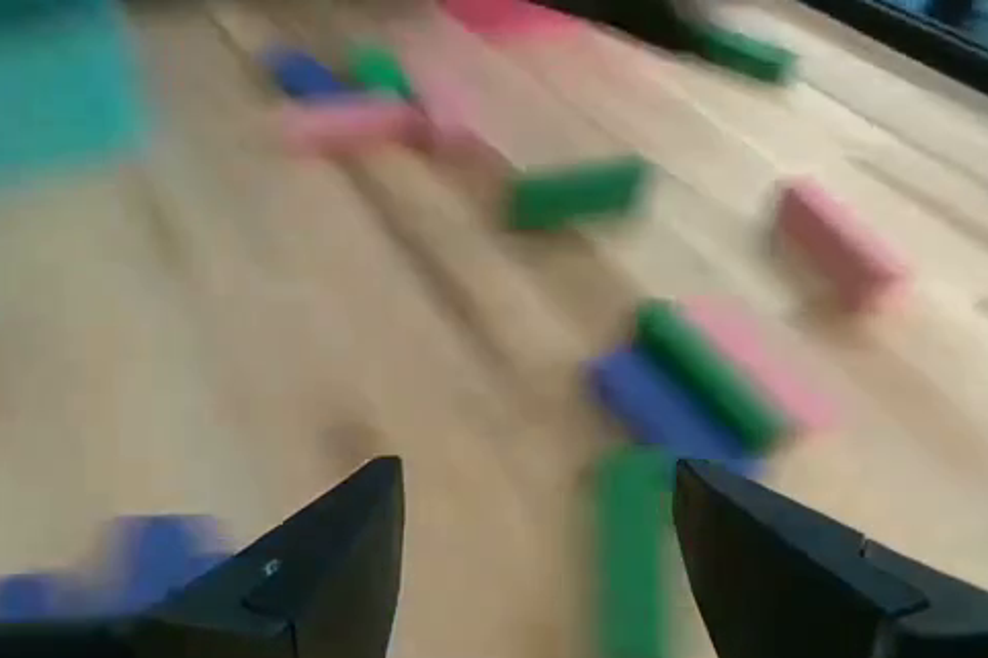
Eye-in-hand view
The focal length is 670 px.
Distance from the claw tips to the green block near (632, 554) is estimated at 11.8 cm.
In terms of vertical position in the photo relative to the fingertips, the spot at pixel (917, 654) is further down.
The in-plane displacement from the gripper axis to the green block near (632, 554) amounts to 3.4 cm right and 7.6 cm down.
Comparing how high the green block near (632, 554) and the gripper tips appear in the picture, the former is lower.
